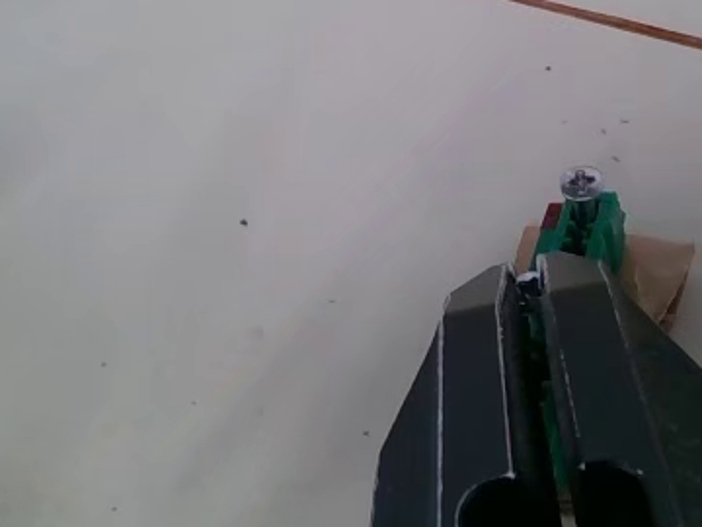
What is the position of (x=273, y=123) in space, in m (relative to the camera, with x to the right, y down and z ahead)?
(-0.015, -0.029, 0.159)

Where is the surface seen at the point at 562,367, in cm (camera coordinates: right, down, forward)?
(2.0, 1.0, 7.0)

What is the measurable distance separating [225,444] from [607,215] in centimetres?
7.0

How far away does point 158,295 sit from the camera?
0.142 metres

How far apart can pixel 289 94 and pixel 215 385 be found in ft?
0.215

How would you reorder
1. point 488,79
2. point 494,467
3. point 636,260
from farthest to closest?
point 488,79
point 636,260
point 494,467

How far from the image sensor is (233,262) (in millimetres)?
142

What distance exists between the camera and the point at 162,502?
4.70 inches

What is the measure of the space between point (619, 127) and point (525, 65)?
2.6 centimetres

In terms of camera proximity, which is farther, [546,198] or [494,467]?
[546,198]

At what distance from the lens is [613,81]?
0.146 meters

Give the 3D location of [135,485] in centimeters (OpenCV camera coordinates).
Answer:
(-3.3, 3.4, 12.2)

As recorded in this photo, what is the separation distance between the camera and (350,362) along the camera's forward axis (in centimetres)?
12.5

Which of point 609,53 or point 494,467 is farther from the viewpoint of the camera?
point 609,53

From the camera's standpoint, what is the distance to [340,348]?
127mm

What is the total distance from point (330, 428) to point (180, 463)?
24 millimetres

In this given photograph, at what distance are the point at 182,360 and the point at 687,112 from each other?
0.334 ft

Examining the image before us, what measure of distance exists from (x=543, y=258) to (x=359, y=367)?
36mm

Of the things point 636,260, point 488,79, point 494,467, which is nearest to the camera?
point 494,467

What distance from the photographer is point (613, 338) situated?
0.231 ft

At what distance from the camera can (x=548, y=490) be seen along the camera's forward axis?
6.5 cm

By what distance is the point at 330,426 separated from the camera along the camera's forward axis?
119 millimetres

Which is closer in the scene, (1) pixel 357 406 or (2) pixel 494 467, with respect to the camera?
(2) pixel 494 467
